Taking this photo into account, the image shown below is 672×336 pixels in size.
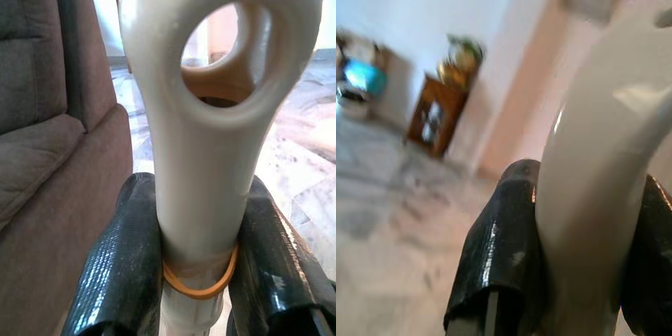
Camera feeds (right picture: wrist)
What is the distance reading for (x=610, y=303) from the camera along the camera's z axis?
0.06 metres

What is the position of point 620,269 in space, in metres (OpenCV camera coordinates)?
(0.024, 0.021, 0.058)

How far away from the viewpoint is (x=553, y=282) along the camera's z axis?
0.201 ft

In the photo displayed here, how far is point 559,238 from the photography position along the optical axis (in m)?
0.06

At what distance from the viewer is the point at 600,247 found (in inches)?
2.16

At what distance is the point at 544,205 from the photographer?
0.06 m

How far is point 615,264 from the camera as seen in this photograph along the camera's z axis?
57mm

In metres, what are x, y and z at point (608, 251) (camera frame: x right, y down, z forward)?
(0.021, 0.017, 0.055)

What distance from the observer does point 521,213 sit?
6.1 cm

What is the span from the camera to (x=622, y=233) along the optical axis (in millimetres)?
54

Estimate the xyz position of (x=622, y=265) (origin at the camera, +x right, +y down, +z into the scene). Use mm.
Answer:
(25, 21, 58)

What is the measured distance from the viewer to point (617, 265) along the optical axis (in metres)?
0.06
